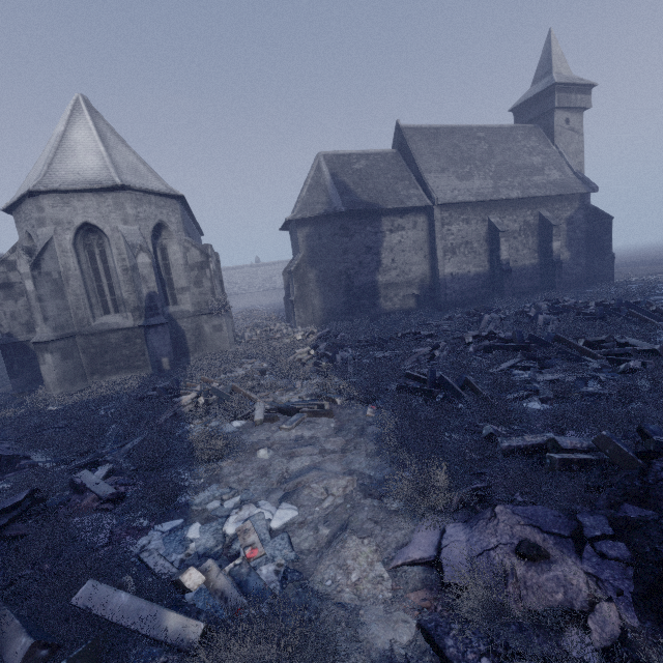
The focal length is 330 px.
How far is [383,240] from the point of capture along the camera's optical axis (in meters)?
21.2

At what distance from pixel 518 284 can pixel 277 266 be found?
192ft

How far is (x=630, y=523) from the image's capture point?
9.52 feet

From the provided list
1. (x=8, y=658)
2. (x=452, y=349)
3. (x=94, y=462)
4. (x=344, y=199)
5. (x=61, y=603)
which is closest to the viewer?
(x=8, y=658)

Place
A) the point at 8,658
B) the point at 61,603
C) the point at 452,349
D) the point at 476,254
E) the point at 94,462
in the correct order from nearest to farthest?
the point at 8,658 → the point at 61,603 → the point at 94,462 → the point at 452,349 → the point at 476,254

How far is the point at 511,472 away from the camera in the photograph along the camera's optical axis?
4180 mm

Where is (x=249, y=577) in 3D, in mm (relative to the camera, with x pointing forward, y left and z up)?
(3494, 868, -2593)

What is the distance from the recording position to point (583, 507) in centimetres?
346

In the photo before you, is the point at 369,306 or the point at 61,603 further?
the point at 369,306

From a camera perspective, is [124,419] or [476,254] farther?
[476,254]

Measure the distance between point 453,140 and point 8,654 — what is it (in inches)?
1163

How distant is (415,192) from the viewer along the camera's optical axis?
21828 mm

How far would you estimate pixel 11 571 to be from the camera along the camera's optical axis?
3.60 metres

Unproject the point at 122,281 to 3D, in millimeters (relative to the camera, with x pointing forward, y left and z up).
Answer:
(13055, 8220, 1979)

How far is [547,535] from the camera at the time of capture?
304cm

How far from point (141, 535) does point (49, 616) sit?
1.02 meters

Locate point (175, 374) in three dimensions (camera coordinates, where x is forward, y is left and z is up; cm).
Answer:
(1245, 586, -162)

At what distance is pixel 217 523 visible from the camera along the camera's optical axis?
14.5ft

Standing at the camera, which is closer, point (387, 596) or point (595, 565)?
point (595, 565)

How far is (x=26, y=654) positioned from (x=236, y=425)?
206 inches

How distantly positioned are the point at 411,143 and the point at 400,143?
3.16 feet

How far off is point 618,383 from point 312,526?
20.4 ft

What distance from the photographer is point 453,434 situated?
223 inches
